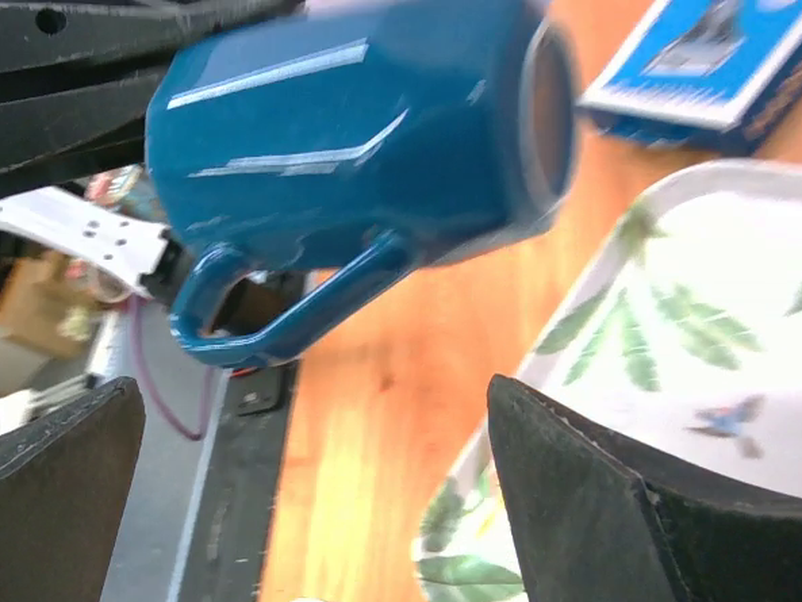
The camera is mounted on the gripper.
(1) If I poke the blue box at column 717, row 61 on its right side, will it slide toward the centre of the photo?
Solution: yes
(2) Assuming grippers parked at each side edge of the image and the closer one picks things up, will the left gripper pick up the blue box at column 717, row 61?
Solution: no
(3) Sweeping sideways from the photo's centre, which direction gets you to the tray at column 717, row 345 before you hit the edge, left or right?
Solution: right
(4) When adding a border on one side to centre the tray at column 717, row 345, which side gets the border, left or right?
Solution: right
